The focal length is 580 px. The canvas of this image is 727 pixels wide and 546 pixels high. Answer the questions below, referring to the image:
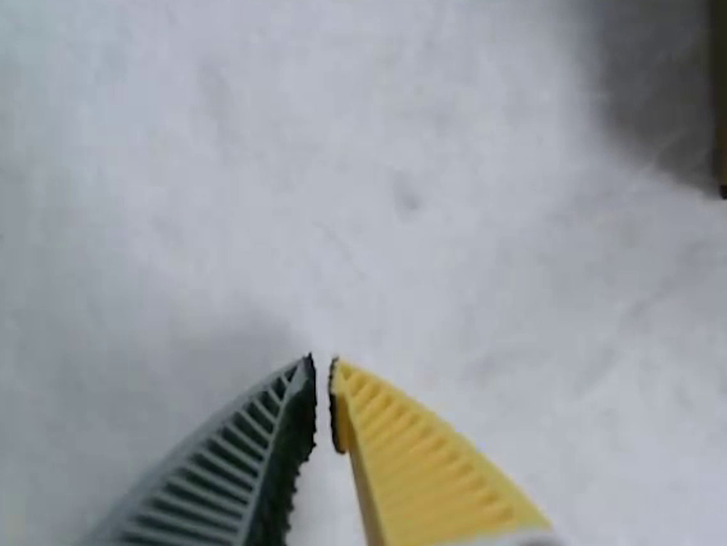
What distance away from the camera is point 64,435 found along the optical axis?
5.93 inches

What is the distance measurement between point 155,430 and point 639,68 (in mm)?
165

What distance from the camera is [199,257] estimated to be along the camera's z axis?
15.8 centimetres

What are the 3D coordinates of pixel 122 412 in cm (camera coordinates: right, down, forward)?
(-6.4, 3.7, 15.1)

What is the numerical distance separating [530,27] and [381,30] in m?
0.043

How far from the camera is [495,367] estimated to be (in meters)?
0.151

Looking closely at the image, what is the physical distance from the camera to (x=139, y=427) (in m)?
0.151

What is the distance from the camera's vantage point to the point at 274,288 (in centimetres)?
15.6

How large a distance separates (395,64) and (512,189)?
0.049 meters

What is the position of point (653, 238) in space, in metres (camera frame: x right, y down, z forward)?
(0.078, -0.009, 0.156)

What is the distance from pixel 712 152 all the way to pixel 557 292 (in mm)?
58

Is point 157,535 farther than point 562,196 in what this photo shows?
No

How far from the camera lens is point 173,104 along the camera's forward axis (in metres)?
0.165

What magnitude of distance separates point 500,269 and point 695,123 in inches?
2.67

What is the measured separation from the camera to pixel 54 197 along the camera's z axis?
0.161 metres

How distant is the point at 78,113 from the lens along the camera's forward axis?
0.166m

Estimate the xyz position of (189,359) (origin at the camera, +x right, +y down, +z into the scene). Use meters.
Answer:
(-0.046, 0.023, 0.153)

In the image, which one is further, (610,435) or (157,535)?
(610,435)

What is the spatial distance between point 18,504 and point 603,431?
0.497 feet

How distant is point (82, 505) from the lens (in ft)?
0.484

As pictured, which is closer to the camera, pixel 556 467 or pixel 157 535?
pixel 157 535
